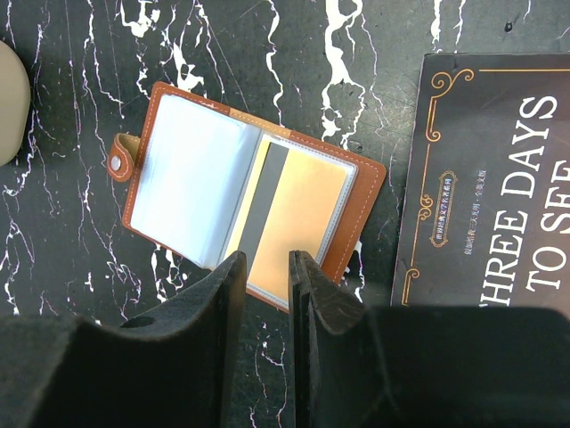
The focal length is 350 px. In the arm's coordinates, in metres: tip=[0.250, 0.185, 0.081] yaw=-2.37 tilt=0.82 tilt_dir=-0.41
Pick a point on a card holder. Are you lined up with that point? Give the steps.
Card holder: pixel (220, 176)
Spot straight below the gripper: (304, 234)
Offset right in the picture ~ -0.052 m
Offset up in the picture ~ 0.033 m
Picture right, in the arm's axes = (cos(yaw), sin(yaw)) = (cos(-2.37), sin(-2.37)) = (-0.717, -0.697)
Picture up, in the arm's axes = (-sin(yaw), cos(yaw)) = (0.697, -0.717)
Move = offset right * picture right + offset up * picture up = -0.052 * (-0.717, -0.697) + 0.033 * (0.697, -0.717) = (0.060, 0.013) m
Goal = tip + move = (0.250, 0.185) + (0.060, 0.013) = (0.310, 0.198) m
Distance to move = sqrt(0.060**2 + 0.013**2) = 0.061 m
Lined up (within 0.02 m)? 0.061 >= 0.02, so no
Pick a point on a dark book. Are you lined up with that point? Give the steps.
Dark book: pixel (485, 231)
Spot straight below the gripper: (304, 234)
Offset right in the picture ~ 0.093 m
Offset up in the picture ~ 0.008 m
Picture right, in the arm's axes = (cos(yaw), sin(yaw)) = (cos(-2.37), sin(-2.37)) = (-0.717, -0.697)
Picture up, in the arm's axes = (-sin(yaw), cos(yaw)) = (0.697, -0.717)
Move = offset right * picture right + offset up * picture up = 0.093 * (-0.717, -0.697) + 0.008 * (0.697, -0.717) = (-0.061, -0.071) m
Goal = tip + move = (0.250, 0.185) + (-0.061, -0.071) = (0.189, 0.114) m
Distance to move = sqrt((-0.061)**2 + (-0.071)**2) = 0.094 m
Lined up (within 0.02 m)? 0.094 >= 0.02, so no
